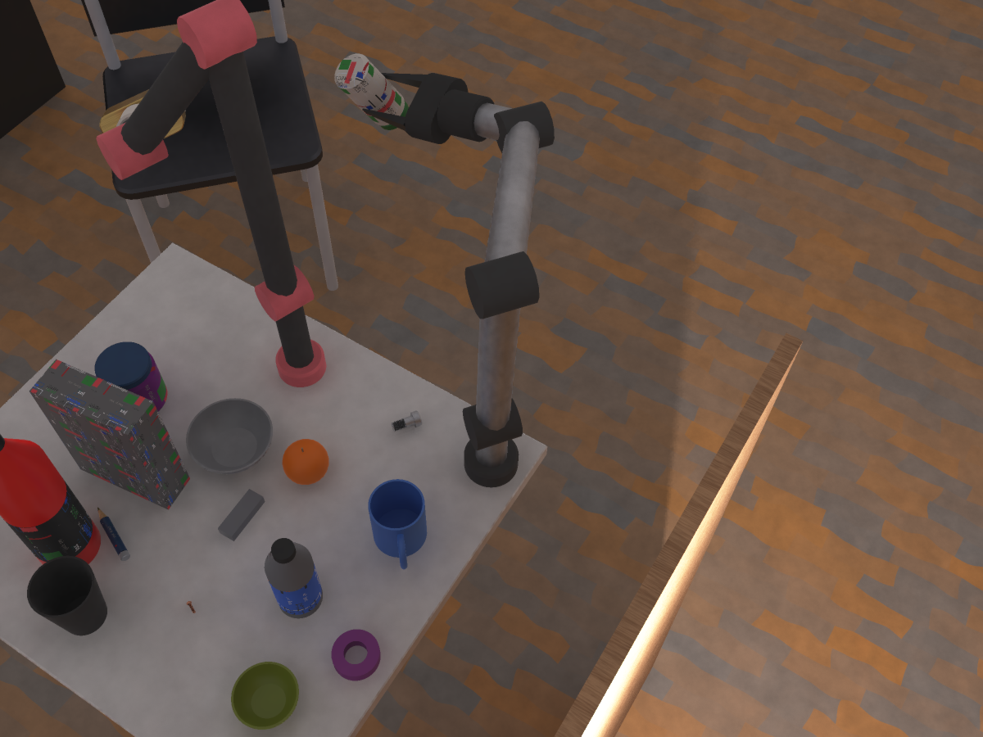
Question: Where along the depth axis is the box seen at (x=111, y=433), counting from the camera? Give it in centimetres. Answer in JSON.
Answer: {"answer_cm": 139}

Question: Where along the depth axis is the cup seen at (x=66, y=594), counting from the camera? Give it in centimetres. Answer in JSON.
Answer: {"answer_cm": 145}

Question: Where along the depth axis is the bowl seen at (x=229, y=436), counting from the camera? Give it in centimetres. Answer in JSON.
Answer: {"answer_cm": 161}

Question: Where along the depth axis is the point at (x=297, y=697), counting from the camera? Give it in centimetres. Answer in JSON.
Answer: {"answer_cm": 137}

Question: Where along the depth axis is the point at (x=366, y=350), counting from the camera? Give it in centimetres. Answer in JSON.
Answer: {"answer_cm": 171}

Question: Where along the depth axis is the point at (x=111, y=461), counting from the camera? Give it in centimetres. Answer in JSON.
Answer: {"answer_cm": 148}

